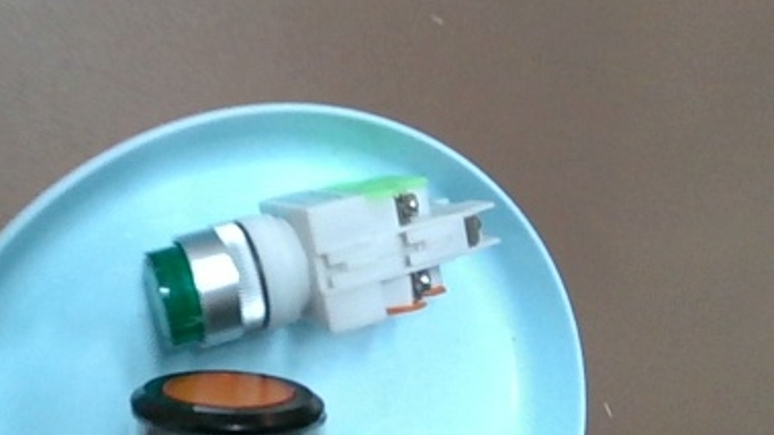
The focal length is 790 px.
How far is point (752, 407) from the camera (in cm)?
28.2
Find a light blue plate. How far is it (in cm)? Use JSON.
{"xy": [460, 397], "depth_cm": 23.6}
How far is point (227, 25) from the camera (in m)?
0.204
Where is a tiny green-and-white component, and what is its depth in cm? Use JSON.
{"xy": [346, 258], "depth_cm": 18.4}
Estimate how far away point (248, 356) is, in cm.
21.2
